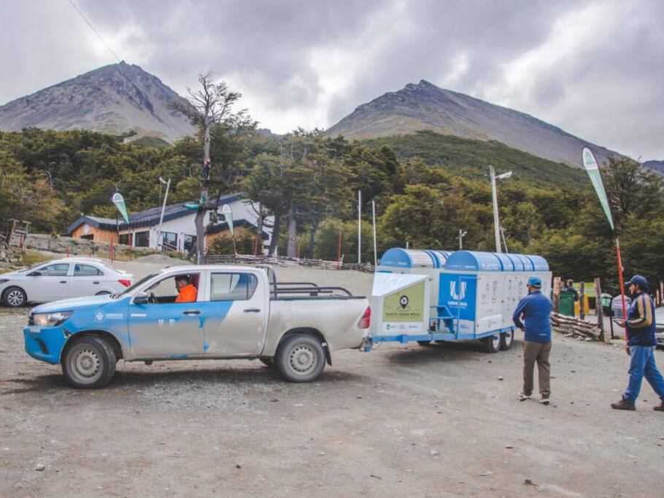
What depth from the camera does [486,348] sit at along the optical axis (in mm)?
13760

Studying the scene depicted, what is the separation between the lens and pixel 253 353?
8.72 m

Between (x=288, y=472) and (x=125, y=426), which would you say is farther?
(x=125, y=426)

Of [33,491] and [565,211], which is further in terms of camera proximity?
[565,211]

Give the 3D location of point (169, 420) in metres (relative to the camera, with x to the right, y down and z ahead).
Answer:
(-1.90, 2.00, 6.74)

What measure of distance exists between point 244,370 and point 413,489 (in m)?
5.30

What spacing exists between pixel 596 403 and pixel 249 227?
1994 inches

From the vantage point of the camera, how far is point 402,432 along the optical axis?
266 inches

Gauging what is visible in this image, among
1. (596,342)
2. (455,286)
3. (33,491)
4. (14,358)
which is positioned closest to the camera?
(33,491)

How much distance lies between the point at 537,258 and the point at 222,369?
10335 millimetres

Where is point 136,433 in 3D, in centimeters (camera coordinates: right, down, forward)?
(-209, 197, 617)

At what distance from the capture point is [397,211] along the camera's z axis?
189 feet

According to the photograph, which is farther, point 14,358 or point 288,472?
point 14,358

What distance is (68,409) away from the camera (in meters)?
6.91

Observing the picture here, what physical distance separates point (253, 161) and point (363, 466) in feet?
155

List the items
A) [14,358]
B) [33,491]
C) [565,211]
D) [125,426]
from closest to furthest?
[33,491]
[125,426]
[14,358]
[565,211]

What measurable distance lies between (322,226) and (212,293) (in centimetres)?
4877

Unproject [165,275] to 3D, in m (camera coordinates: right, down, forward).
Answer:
(-2.42, 0.39, 8.42)

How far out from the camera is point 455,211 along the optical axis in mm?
54762

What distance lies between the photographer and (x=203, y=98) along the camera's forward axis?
39.5 meters

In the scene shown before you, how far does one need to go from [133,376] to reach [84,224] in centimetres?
5838

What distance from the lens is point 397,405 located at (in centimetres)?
807

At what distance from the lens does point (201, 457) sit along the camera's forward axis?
5.55m
